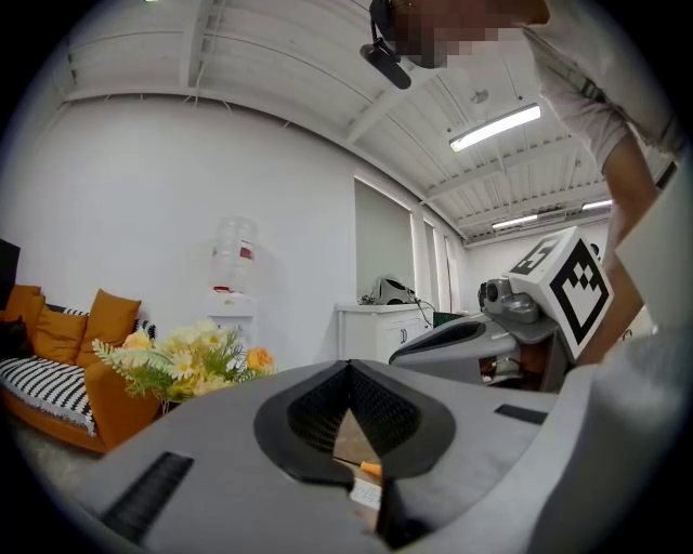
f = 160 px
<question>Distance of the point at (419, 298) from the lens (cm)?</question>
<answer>270.6 cm.</answer>
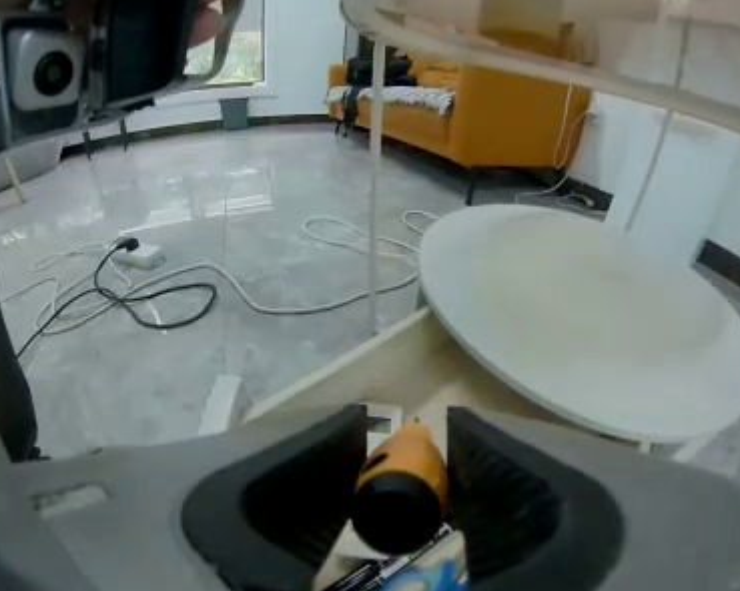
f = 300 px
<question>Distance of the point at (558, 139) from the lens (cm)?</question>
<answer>98.2 cm.</answer>
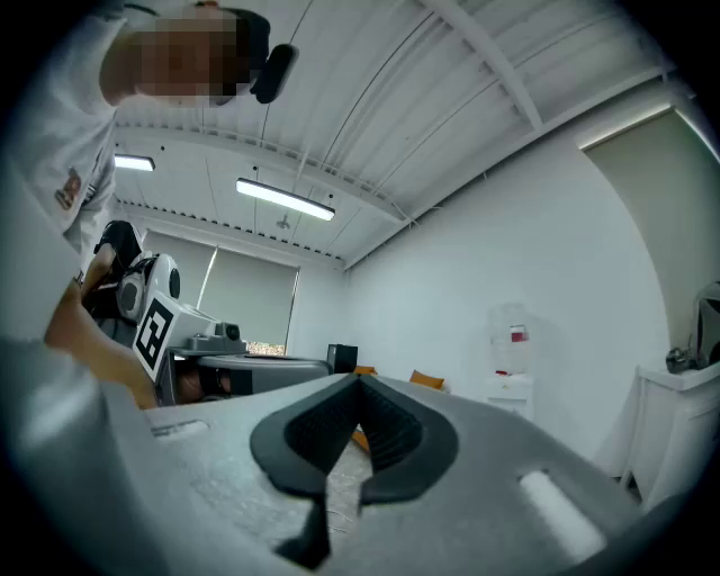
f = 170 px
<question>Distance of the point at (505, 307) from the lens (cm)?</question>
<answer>93.0 cm.</answer>
